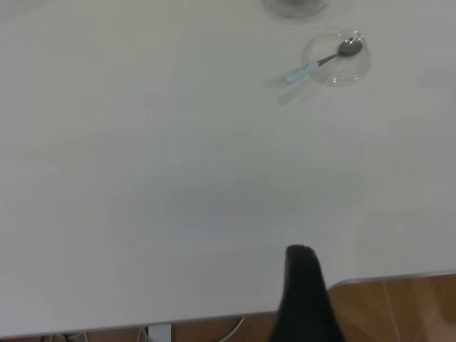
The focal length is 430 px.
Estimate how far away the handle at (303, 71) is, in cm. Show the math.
True size ≈ 5.0 cm
Edge pixels: (285, 81), (318, 64)
Size in pixels = sqrt((318 - 285)^2 + (81 - 64)^2) = 37 px
Depth = focal length * true size / size in pixels = 430 * 5.0 / 37 = 58.1 cm
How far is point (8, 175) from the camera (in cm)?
51.9
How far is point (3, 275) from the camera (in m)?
0.469
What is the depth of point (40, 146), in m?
0.536
